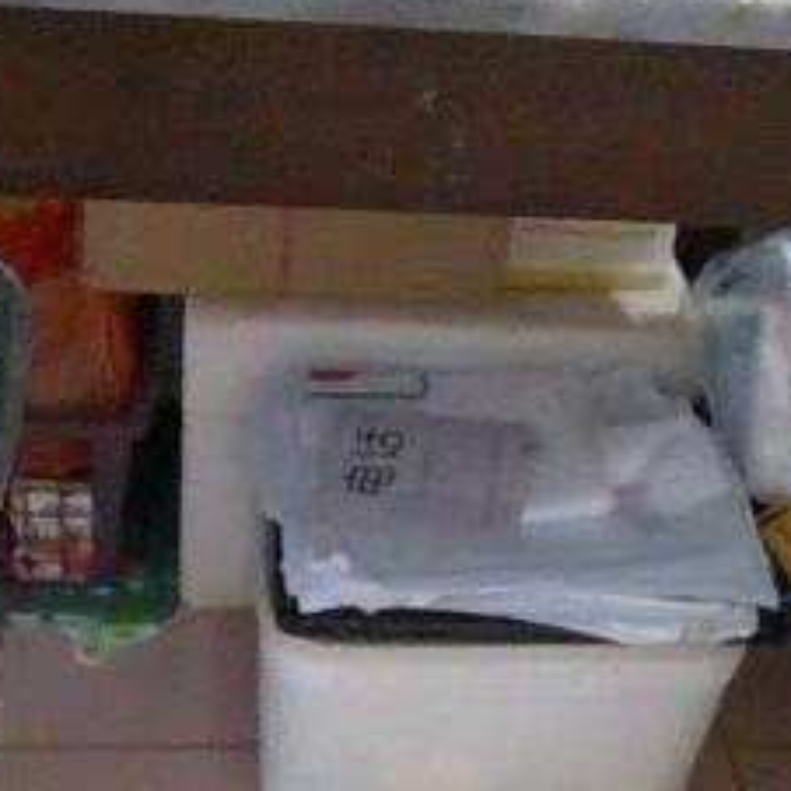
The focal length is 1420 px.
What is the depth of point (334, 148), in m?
0.46
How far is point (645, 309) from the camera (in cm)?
103.7
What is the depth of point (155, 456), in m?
1.11
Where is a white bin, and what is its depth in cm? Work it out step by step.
Pixel: (390, 740)
Endpoints: (262, 712), (689, 762)
Size in the image = sqrt((689 - 262)**2 + (762 - 712)**2) = 430 px
Physical size ~ 28.0 cm
Depth = focal length * physical size / size in the image = 1420 * 28.0 / 430 = 92.5 cm
